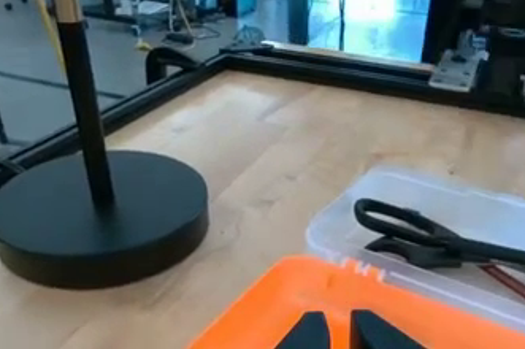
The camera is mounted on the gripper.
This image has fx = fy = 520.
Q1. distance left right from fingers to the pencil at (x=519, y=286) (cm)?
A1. 14.3 cm to the right.

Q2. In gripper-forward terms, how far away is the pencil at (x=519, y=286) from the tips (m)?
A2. 0.211 m.

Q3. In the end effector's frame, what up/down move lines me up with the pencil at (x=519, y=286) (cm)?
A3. 9.0 cm down.

